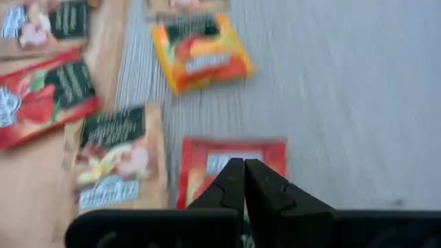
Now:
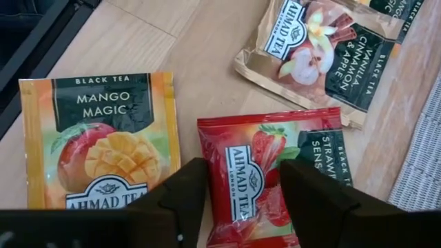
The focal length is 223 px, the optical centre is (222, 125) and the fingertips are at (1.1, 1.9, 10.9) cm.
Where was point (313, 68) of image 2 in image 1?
[40, 32]
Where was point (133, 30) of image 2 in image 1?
out of view
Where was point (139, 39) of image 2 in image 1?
out of view
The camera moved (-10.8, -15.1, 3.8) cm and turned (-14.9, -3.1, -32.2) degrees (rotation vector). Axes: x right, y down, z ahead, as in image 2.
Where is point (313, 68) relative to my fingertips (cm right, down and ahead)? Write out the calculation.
Same point in image 1: (40, 32)
Lens distortion: small
With the camera's turn undone = (40, 32) rotated by (14.9, 3.1, 32.2) degrees = (129, -141)
Shift in y = -141 - 68 = -209 px
Pixels from centre = -141 - 125 = -266 px
Depth = (focal length · move down - pixels from centre · move ahead) / shift = (223 · (-15.1) - (-266) · 3.8) / (-209) = (-3367.3 - (-1010.8)) / (-209) = -2356.5 / (-209) = 11.3 cm
Right of the camera = (x - centre x) · depth / focal length = (313 - 222) · 11.3 / 223 = 4.6 cm
Down from the camera = (y - centre y) · depth / focal length = (68 - 125) · 11.3 / 223 = -2.9 cm
From the fingertips = (right, down, depth) - fingertips = (4.6, -2.9, 11.3) - (1.1, 1.9, 10.9) = (3.5, -4.8, 0.4) cm
If I closed now, would that point be between the fingertips? no
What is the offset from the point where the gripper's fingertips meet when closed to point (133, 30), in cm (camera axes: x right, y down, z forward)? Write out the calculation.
Same point in image 1: out of view, so can't triangulate
Depth by eye ≈ 10.7 cm
Right of the camera = (x - centre x) · depth / focal length = (133 - 222) · 10.7 / 223 = -4.3 cm
Down from the camera = (y - centre y) · depth / focal length = (30 - 125) · 10.7 / 223 = -4.6 cm
From the fingertips = (right, down, depth) - fingertips = (-4.3, -4.6, 10.7) - (1.1, 1.9, 10.9) = (-5.4, -6.5, -0.2) cm
If I closed now, would that point be between the fingertips? no
